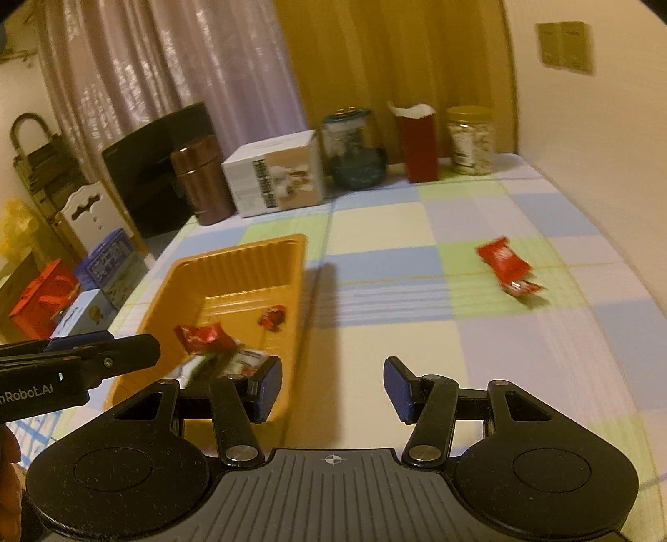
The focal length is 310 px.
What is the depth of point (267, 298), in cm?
42.8
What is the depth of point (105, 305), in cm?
77.8
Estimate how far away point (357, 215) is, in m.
0.551
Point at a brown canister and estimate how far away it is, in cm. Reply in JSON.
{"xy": [198, 162], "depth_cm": 59.4}
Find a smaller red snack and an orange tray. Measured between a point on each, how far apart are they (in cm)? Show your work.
Smaller red snack: pixel (272, 319), depth ≈ 37.4 cm
Orange tray: pixel (228, 287), depth ≈ 44.8 cm
Difference across the image ≈ 9.0 cm
Depth difference = 44.8 - 37.4 = 7.4 cm
Straight-line distance = √(difference across the image² + depth difference²) = √(9.0² + 7.4²) = 11.7 cm
